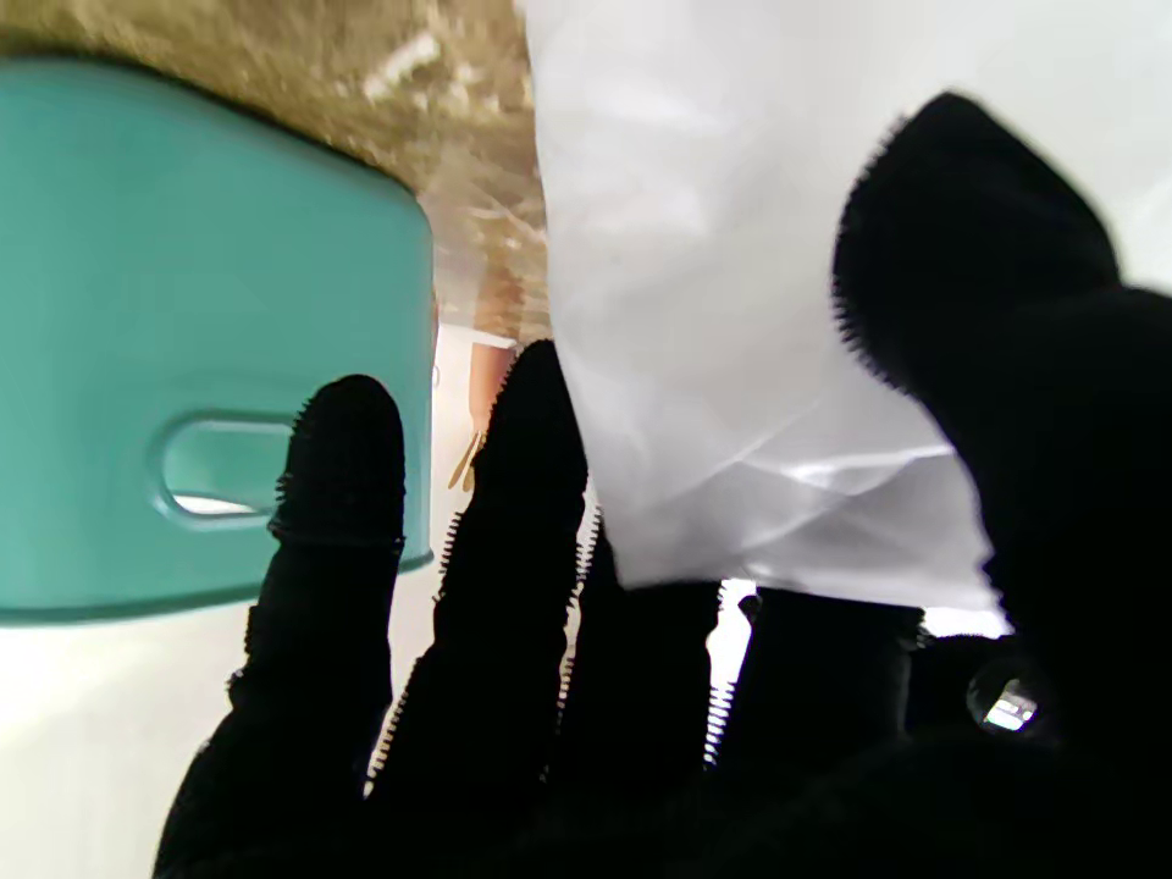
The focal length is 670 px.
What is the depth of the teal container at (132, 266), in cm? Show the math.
Real size ≈ 14.5 cm
Edges: (137, 72), (137, 614)
Size in pixels = 614 − 72 = 542 px
Depth = focal length × real size / size in pixels = 670 × 14.5 / 542 = 17.9 cm
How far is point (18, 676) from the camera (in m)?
0.452
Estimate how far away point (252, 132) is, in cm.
20.2
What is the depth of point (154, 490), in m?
0.172
